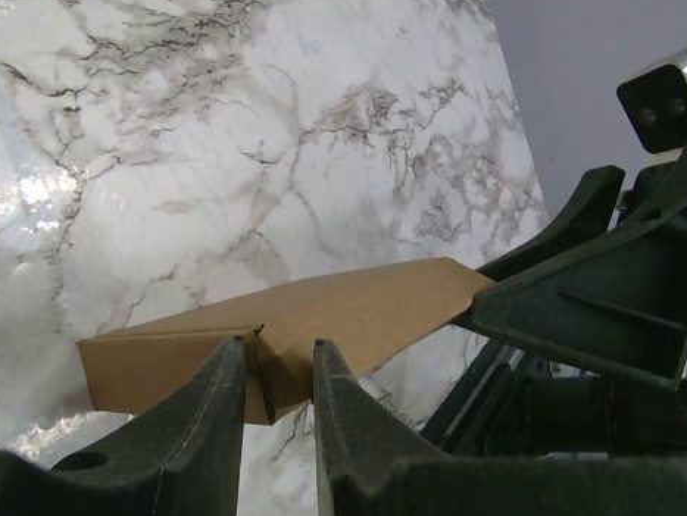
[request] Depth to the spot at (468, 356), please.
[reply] 0.449 m
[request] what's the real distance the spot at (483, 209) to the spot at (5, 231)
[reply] 0.420 m
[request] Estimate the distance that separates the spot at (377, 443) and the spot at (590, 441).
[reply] 0.435 m
